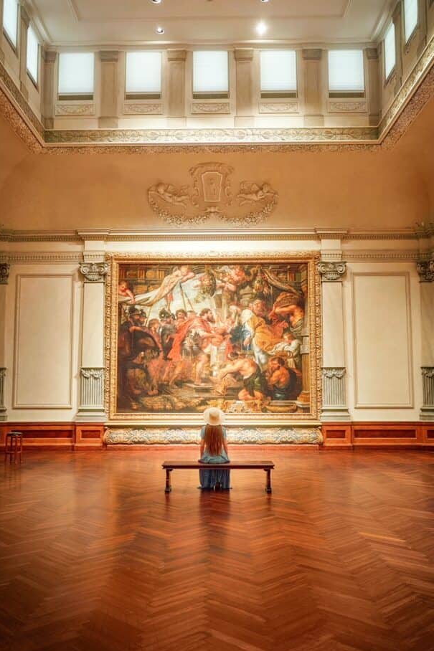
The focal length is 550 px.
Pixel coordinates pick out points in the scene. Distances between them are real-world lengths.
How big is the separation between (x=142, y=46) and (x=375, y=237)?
705 cm

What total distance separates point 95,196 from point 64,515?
929cm

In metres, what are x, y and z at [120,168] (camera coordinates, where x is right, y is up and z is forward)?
(-2.33, 3.80, 13.28)

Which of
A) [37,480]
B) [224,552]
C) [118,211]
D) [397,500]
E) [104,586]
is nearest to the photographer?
[104,586]

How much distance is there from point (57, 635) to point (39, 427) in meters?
10.4

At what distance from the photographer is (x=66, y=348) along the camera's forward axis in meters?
13.3

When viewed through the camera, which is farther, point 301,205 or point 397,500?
point 301,205

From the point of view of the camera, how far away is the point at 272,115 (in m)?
12.2

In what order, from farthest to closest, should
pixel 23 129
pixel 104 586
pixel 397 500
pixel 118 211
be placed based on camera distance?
pixel 118 211
pixel 23 129
pixel 397 500
pixel 104 586

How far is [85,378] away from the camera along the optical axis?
42.8 ft

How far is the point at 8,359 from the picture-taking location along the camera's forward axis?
518 inches

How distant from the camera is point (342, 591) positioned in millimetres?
3788

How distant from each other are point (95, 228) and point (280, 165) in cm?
474

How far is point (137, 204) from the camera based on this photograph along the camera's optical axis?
44.7 ft

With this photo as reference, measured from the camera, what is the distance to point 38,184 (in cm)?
1345

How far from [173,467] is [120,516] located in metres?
1.37

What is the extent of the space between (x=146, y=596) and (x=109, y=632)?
22.6 inches

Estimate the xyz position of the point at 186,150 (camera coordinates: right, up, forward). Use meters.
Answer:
(-0.70, 3.95, 12.36)

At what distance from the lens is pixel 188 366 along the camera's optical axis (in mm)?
13119

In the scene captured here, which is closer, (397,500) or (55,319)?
(397,500)

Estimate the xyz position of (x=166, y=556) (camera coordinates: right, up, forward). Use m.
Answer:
(-0.42, -1.93, 4.53)

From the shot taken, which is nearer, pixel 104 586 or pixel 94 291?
pixel 104 586

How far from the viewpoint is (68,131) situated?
12.2m
